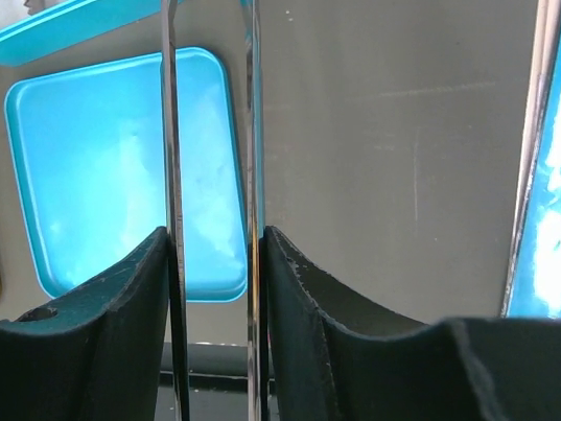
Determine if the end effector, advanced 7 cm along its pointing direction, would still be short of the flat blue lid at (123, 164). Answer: Yes.
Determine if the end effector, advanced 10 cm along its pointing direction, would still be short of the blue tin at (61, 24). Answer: Yes.
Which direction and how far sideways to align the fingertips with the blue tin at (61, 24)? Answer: Left by 108 mm.
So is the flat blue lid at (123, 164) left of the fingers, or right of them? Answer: Left.
